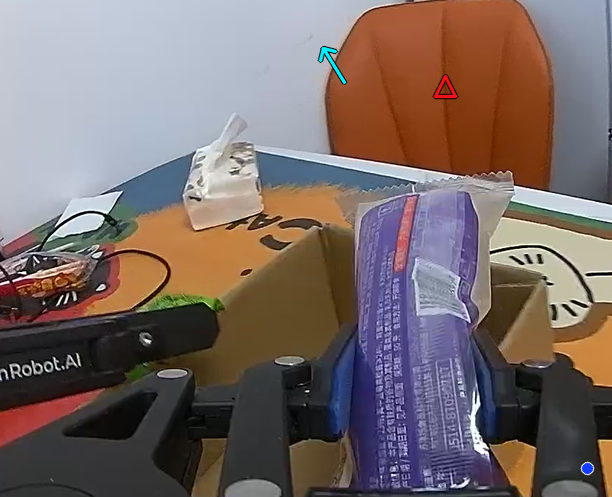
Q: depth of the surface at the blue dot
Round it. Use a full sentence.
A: From where the picture was taken, the surface at the blue dot is about 6 cm away.
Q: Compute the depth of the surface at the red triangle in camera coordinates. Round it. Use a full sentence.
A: The range from the camera to the surface at the red triangle is 106 cm.
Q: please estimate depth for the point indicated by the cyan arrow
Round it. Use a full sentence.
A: The camera sees the point indicated by the cyan arrow at a depth of 107 cm.
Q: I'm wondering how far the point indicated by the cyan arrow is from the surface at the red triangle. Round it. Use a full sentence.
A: Taking depth into account, the surface at the red triangle and the point indicated by the cyan arrow are 27 cm apart.
